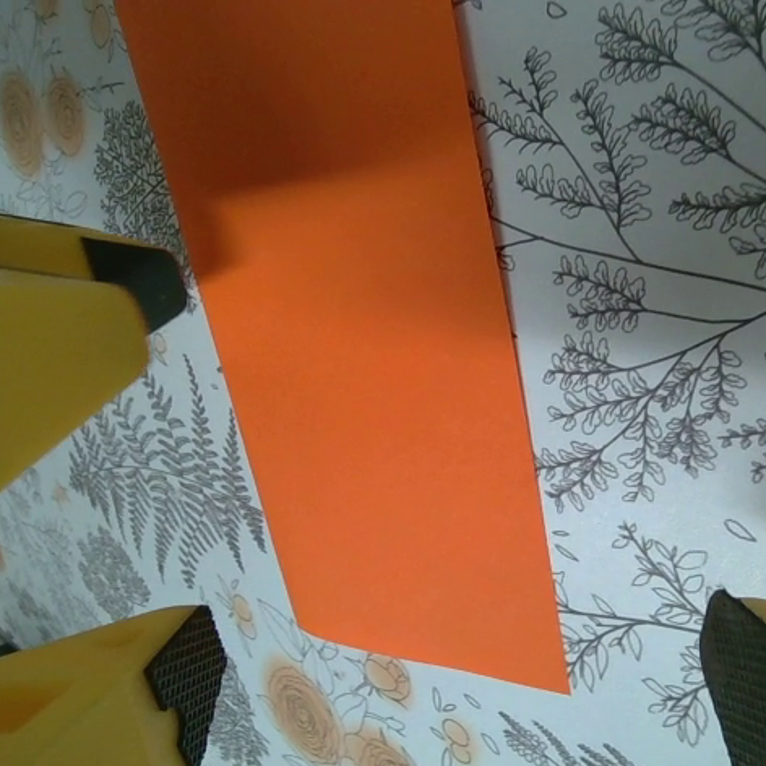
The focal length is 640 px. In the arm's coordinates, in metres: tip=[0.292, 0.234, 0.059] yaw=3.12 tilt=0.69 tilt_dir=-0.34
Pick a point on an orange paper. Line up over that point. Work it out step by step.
Orange paper: pixel (310, 122)
Where the gripper would land: (605, 518)
Gap right in the image ≈ -0.079 m
Gap up in the image ≈ 0.084 m
Image right, in the arm's axes = (cos(yaw), sin(yaw)) = (cos(3.12), sin(3.12)) = (-1.000, 0.022)
Image up, in the arm's axes = (-sin(yaw), cos(yaw)) = (-0.022, -1.000)
Move = gap right * image right + gap up * image up = -0.079 * (-1.000, 0.022) + 0.084 * (-0.022, -1.000) = (0.077, -0.086) m
Target = tip + move = (0.292, 0.234) + (0.077, -0.086) = (0.369, 0.148) m
Distance to move = sqrt(0.077^2 + (-0.086)^2) = 0.115 m
Lined up already (within 0.02 m)? 0.115 >= 0.02, so no
